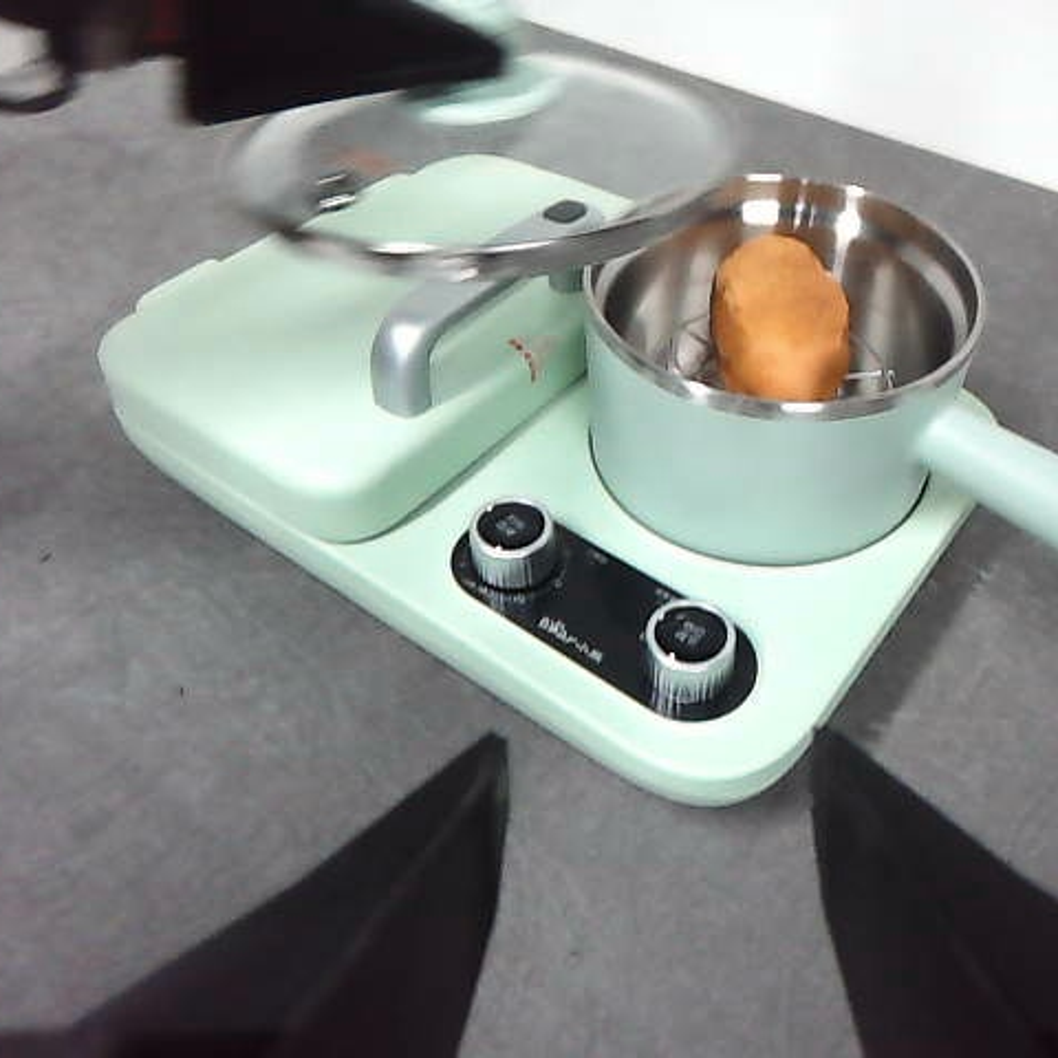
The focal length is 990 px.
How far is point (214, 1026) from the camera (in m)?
0.07
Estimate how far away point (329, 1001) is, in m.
0.07
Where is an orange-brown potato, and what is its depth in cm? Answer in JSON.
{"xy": [776, 303], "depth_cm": 38.3}
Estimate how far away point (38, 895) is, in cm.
35.7
